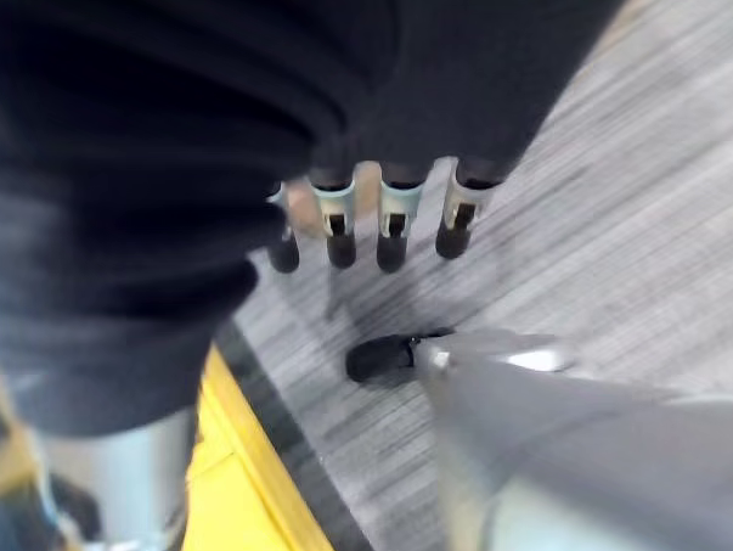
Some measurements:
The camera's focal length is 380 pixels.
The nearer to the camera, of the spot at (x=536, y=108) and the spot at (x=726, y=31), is the spot at (x=536, y=108).
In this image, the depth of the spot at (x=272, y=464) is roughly 422 millimeters.
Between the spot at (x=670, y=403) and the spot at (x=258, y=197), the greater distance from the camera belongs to the spot at (x=670, y=403).
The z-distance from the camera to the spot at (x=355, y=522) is 603 millimeters.
